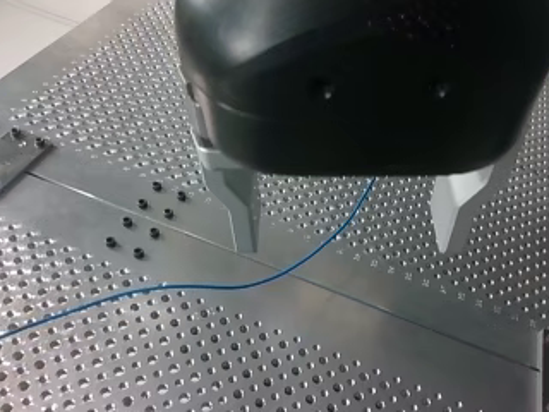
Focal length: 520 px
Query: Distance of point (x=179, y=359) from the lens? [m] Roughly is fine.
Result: Approx. 0.46 m.
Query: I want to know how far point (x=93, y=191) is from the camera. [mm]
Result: Approx. 577 mm.
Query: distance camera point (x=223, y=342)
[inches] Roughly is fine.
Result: Approx. 19 in.
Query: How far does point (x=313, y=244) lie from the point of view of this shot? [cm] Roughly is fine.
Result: Approx. 57 cm.
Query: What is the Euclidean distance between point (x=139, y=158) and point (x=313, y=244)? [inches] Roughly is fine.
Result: Approx. 9 in.
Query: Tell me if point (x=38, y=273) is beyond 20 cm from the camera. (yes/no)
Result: Yes.
